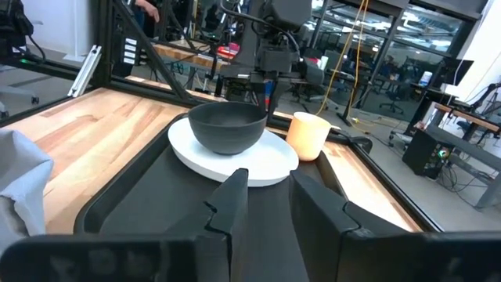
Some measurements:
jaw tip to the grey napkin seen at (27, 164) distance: 0.242 metres
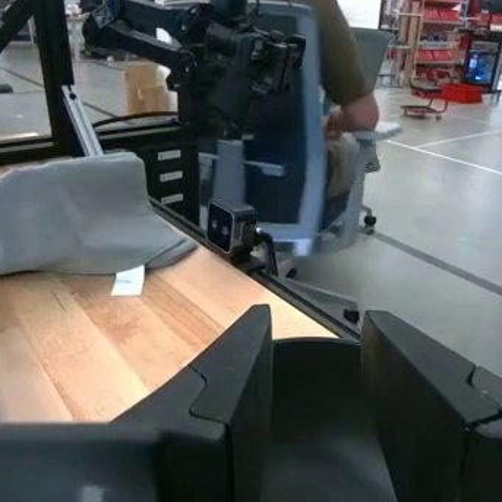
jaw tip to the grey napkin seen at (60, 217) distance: 0.374 metres
